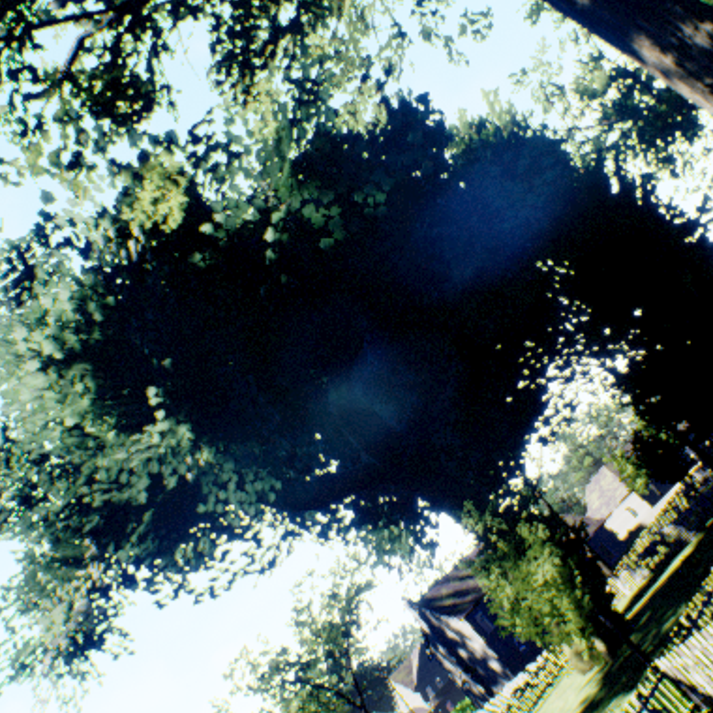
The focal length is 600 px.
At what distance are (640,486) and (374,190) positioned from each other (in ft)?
186

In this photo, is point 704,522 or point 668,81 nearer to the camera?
point 668,81

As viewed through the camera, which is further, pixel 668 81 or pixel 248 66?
pixel 248 66

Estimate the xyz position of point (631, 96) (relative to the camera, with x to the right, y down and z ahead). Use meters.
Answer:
(17.05, -16.12, 34.58)

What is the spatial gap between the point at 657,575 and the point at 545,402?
15.3 m

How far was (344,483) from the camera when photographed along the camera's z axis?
31.3m

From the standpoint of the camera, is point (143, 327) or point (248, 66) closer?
point (248, 66)

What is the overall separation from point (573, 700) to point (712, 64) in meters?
28.4

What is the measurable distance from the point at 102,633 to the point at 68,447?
10.8 m

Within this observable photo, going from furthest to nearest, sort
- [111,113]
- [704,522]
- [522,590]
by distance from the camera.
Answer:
[704,522], [522,590], [111,113]

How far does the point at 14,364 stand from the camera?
78.2ft

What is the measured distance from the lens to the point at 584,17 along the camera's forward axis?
468 cm

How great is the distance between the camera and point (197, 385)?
21.8 meters

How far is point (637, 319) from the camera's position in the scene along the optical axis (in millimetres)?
28190

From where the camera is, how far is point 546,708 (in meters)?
30.1

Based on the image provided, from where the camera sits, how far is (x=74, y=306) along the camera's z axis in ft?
72.2

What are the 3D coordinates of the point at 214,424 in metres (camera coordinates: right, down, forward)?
(-5.17, 2.49, 23.50)

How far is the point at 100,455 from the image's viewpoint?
27.0 m

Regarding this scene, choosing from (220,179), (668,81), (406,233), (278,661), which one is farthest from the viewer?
(278,661)

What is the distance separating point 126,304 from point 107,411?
5.65m

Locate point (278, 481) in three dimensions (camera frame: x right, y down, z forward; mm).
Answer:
(-2579, 4264, 21626)

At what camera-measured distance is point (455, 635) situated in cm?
5836

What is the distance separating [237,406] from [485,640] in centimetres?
4323
